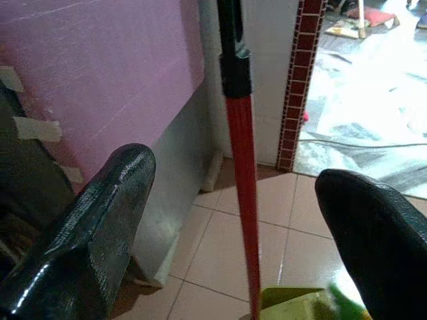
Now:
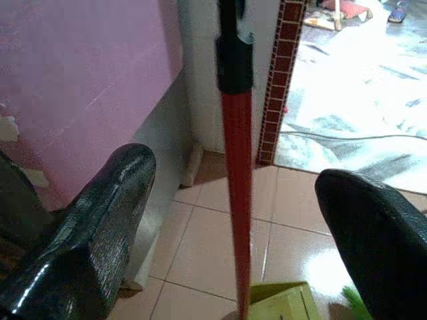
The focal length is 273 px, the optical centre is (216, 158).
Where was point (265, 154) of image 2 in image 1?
[284, 161]
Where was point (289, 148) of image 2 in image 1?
[308, 155]
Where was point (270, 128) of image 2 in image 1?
[289, 135]
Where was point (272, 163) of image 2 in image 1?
[291, 170]
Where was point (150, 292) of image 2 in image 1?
[169, 290]
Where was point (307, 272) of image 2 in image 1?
[325, 278]
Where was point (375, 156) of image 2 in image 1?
[399, 164]
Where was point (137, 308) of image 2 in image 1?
[158, 304]
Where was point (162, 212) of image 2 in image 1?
[183, 214]
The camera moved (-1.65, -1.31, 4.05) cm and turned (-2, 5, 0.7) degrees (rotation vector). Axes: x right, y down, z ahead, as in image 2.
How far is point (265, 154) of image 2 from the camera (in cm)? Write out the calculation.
In image 1: (284, 161)
Lens distortion: small
Without the rotation = (284, 161) rotated by (2, -5, -0.7) degrees = (259, 151)
Shift in x = 259 - 265 = -6 px, too small to triangulate
Depth by eye ~ 113.0 cm
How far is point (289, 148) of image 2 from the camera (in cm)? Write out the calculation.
In image 1: (308, 155)
Lens distortion: small
Without the rotation = (308, 155) rotated by (2, -5, -0.7) degrees = (282, 145)
Shift in x = 282 - 289 = -7 px, too small to triangulate
Depth by eye ~ 123.3 cm
